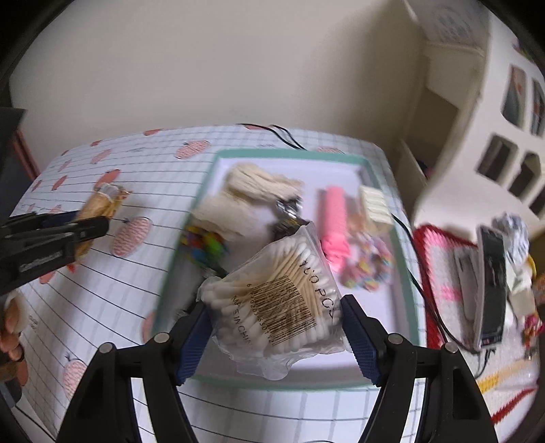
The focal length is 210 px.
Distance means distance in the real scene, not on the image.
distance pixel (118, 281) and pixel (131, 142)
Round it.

42 centimetres.

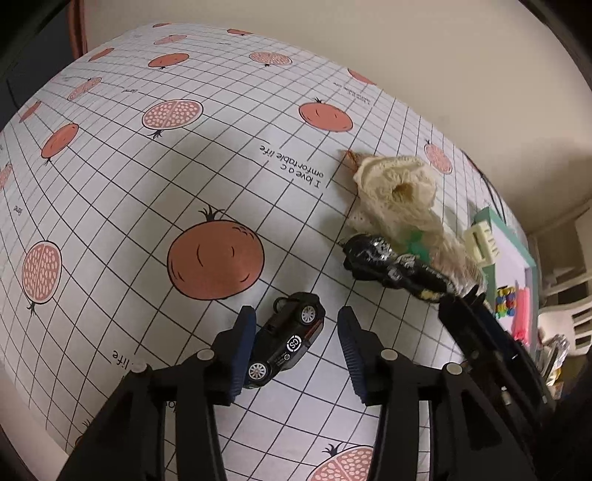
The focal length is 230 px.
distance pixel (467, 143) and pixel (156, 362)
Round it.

64 centimetres.

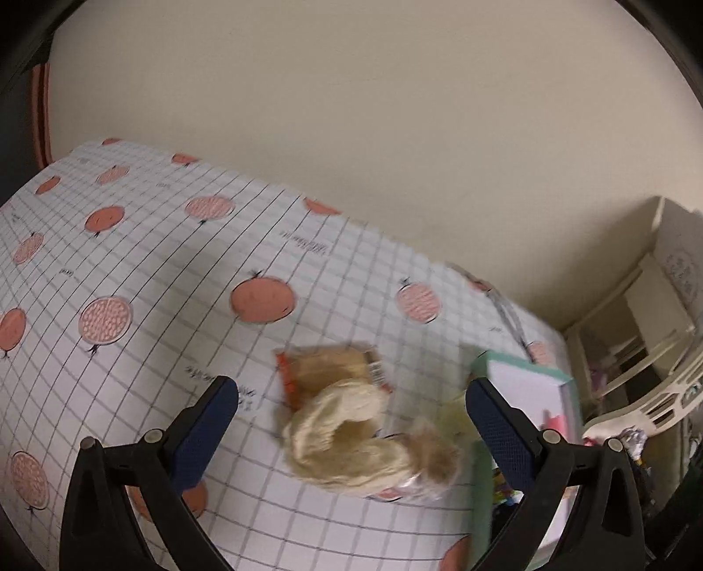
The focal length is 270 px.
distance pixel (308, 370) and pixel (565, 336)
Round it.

64 centimetres.

